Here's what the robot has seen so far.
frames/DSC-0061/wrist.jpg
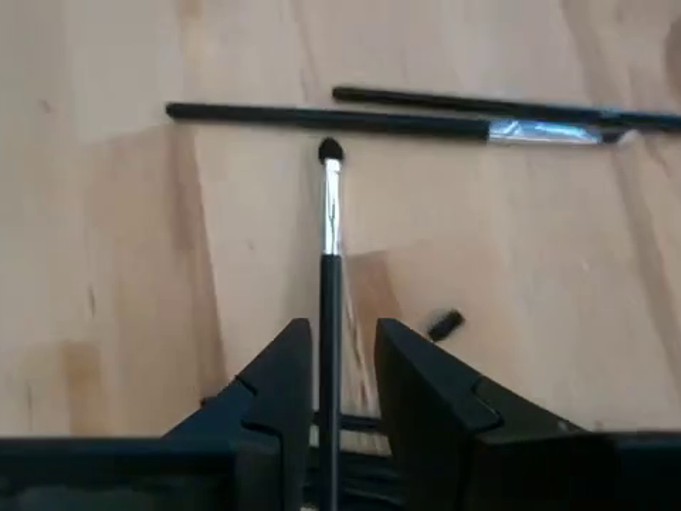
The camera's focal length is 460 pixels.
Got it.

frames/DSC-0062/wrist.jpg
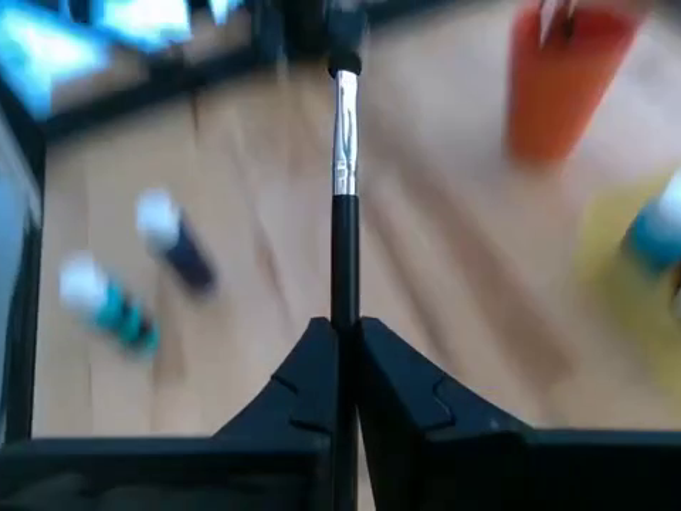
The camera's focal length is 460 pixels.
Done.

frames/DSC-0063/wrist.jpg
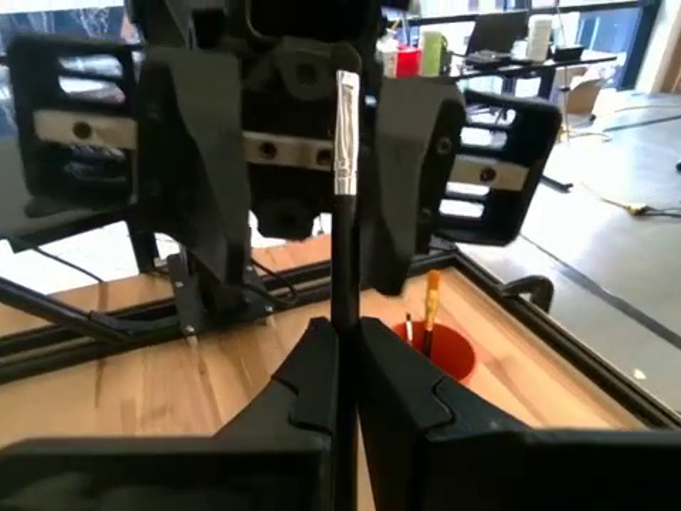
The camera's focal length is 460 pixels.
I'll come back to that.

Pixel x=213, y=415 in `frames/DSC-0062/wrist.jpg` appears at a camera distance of 33 cm.
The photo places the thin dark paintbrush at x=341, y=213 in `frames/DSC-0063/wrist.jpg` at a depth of 10 cm.
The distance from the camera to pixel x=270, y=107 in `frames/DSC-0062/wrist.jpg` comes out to 53 cm.
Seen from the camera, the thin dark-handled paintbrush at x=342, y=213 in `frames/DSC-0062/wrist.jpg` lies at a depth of 10 cm.
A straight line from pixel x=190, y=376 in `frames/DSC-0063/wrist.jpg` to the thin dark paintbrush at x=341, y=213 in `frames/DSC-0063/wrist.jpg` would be 50 cm long.
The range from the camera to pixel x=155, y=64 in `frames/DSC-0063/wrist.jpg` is 13 cm.
